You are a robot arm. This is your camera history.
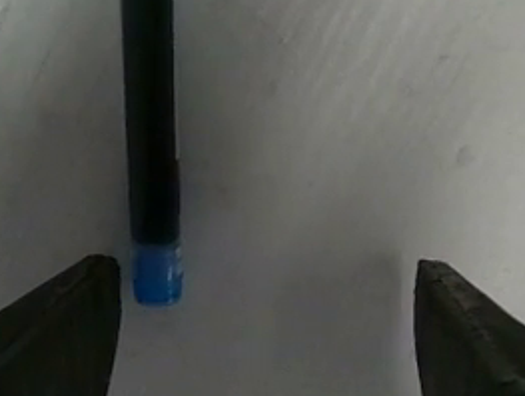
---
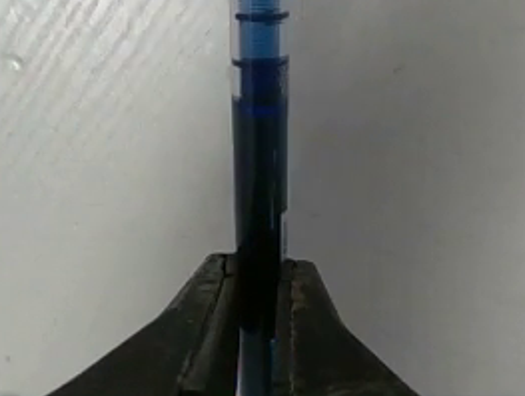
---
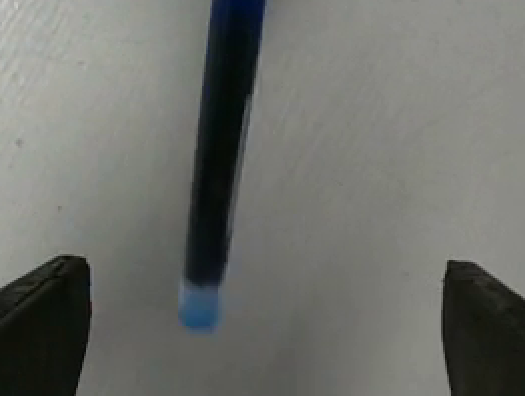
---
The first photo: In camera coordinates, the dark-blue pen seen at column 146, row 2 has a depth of 0.139 m.
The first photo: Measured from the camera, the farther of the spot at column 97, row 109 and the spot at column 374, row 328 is the spot at column 374, row 328.
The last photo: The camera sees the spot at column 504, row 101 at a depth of 0.329 m.
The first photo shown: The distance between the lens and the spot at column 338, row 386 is 0.174 m.
